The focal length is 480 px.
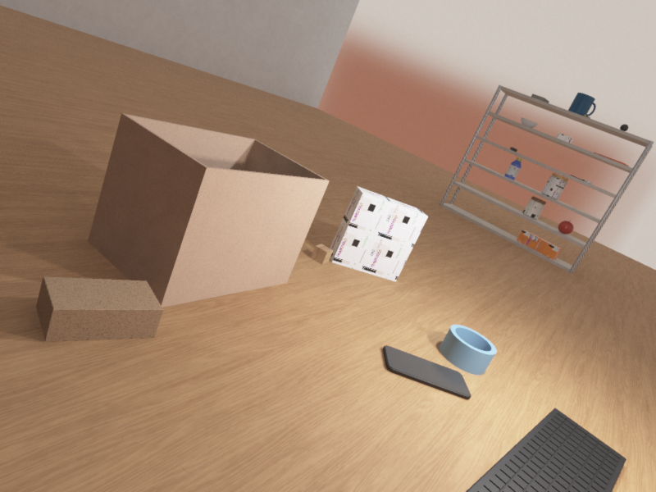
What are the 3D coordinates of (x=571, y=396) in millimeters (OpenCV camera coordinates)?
(505, 312, 1003)

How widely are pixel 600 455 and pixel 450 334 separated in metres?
0.30

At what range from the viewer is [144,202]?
0.71 m

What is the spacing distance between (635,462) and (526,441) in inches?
10.88

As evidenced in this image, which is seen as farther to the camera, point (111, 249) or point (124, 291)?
point (111, 249)

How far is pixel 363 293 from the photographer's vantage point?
1.06 metres

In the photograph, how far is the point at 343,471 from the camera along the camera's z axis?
0.55m

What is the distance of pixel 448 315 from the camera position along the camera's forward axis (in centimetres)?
115.1

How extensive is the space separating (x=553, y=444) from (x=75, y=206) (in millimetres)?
914

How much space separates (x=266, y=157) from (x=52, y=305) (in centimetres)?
51.8

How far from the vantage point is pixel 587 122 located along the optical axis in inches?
92.92

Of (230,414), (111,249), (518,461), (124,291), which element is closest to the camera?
(230,414)

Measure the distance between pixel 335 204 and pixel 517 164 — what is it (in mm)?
1329

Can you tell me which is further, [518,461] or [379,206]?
[379,206]

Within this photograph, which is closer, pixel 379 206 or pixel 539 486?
pixel 539 486

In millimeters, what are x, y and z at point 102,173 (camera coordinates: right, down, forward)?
(-511, -165, 1100)

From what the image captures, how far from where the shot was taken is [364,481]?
1.798 ft

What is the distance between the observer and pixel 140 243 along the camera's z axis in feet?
2.36

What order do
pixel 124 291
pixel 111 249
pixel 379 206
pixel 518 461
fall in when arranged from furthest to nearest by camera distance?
pixel 379 206 → pixel 111 249 → pixel 518 461 → pixel 124 291

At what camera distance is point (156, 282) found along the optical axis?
70.4 centimetres

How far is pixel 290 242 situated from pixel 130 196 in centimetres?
28.8

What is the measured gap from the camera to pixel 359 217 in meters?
1.13

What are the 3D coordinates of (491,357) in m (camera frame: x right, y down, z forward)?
(0.308, 0.209, 0.911)
